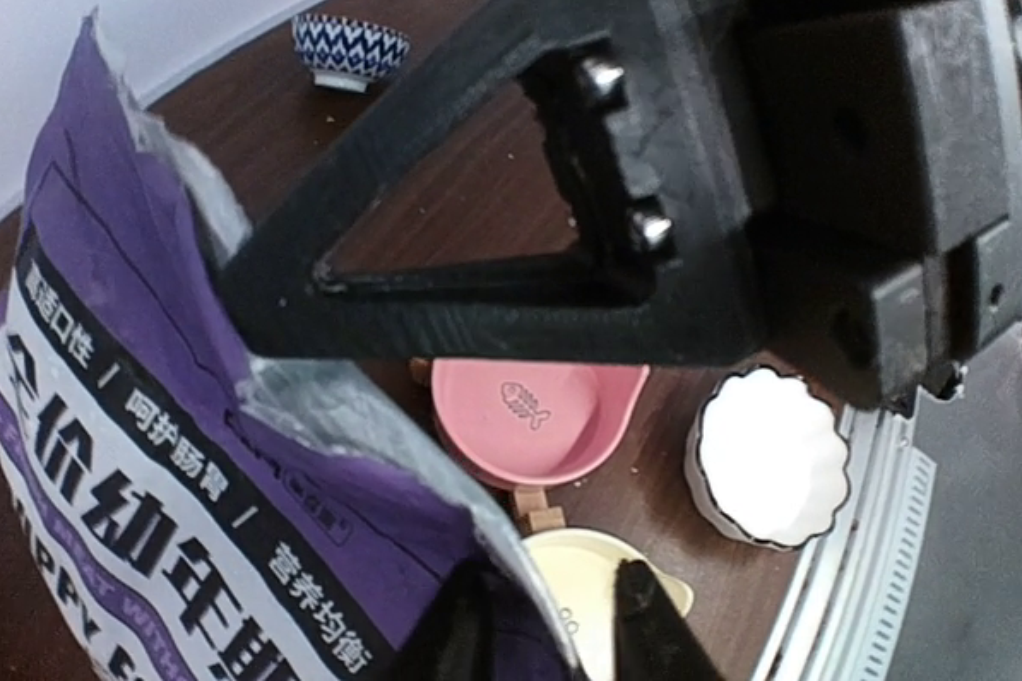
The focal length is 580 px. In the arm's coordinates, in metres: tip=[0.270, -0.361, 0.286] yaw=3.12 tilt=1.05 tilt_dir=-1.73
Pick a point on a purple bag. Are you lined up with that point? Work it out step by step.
Purple bag: at (262, 531)
Spot straight below the gripper: (441, 620)
Gap right in the image ≈ -0.055 m
Gap up in the image ≈ 0.007 m
Image right, in the arm's axes = (cos(yaw), sin(yaw)) = (cos(3.12), sin(3.12)) = (-1.000, 0.022)
Image up, in the arm's axes = (-sin(yaw), cos(yaw)) = (-0.022, -1.000)
Move = gap right × image right + gap up × image up = -0.055 × (-1.000, 0.022) + 0.007 × (-0.022, -1.000) = (0.055, -0.008) m
New position = tip + move = (0.270, -0.361) + (0.055, -0.008) = (0.325, -0.369) m
Length of the move = √(0.055² + (-0.008)²) = 0.056 m
Lined up (within 0.02 m)? 0.056 ≥ 0.02, so no
